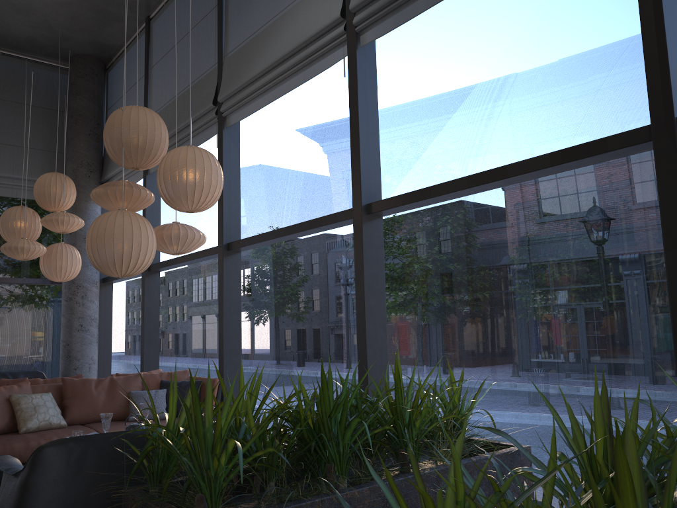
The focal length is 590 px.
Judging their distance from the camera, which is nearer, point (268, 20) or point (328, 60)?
point (328, 60)

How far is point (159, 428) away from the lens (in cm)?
226

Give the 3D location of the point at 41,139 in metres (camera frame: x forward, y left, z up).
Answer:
(8.73, 4.42, 1.71)

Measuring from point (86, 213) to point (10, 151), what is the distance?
1398 mm

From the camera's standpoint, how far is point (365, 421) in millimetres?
2666

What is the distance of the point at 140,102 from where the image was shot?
7845 mm

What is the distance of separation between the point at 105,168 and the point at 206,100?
339 centimetres

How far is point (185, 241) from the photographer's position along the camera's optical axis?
4.42m

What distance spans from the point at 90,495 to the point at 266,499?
66 centimetres

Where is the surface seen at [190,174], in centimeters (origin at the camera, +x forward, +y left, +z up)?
(399, 101, 54)

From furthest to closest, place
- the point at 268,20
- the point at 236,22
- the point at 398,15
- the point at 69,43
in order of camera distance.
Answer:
the point at 69,43 → the point at 236,22 → the point at 268,20 → the point at 398,15

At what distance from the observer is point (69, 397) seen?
17.2 ft

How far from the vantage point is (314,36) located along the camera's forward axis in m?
4.63

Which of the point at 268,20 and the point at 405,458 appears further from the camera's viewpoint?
the point at 268,20

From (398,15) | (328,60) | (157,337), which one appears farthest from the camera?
(157,337)

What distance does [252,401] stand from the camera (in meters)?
2.67

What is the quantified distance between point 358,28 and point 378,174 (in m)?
1.07

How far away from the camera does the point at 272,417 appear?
248 centimetres

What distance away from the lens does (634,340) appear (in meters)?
2.81

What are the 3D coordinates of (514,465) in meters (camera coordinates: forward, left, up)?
(2.88, -0.86, -1.04)

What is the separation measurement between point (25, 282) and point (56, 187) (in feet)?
7.41

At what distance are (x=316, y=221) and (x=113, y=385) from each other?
2.52 metres

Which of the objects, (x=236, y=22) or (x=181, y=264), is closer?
(x=236, y=22)
